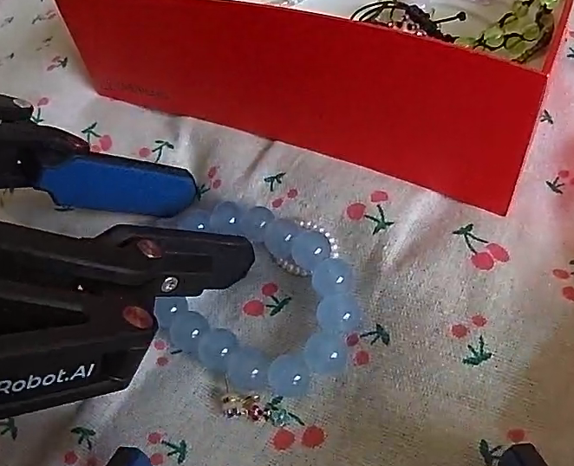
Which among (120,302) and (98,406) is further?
(98,406)

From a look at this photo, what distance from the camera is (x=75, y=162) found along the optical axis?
6.00 inches

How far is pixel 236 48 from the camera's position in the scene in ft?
0.53

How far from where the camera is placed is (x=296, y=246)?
6.26 inches

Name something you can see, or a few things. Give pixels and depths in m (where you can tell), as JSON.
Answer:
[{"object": "bracelet", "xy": [272, 309]}, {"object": "small gold charm", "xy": [251, 407], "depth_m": 0.137}, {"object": "red box", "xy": [324, 93], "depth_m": 0.158}]

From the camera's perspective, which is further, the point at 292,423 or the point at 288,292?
the point at 288,292

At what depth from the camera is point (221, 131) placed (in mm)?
195

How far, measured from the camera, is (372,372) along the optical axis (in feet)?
0.45

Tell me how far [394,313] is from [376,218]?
32mm

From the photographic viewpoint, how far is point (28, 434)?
5.32 inches

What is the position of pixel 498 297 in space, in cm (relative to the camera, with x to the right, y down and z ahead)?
(5.8, 1.7, 13.8)

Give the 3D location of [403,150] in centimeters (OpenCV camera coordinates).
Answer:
(3.5, -2.6, 15.9)

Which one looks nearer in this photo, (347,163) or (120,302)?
(120,302)

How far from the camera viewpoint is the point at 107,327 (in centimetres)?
9.7

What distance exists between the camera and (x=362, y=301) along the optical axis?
147mm

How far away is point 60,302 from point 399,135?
0.11m

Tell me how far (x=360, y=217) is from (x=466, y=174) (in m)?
0.04

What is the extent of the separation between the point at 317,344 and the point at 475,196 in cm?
6.7
